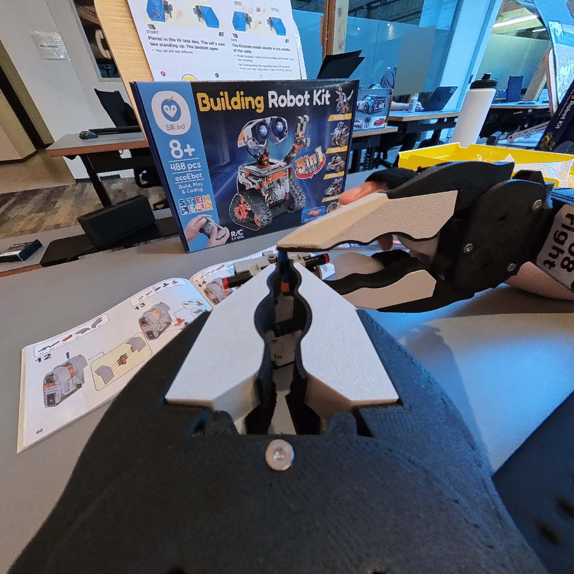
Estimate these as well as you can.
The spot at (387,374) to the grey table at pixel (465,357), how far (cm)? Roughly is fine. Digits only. 22
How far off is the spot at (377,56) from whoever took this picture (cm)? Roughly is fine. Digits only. 409
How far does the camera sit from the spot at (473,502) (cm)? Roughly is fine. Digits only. 5
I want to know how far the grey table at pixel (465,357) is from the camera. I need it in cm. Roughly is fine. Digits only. 24
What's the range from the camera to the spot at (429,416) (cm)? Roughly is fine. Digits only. 6
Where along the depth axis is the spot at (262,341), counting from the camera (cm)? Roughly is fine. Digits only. 8
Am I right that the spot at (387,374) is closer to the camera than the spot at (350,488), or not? no
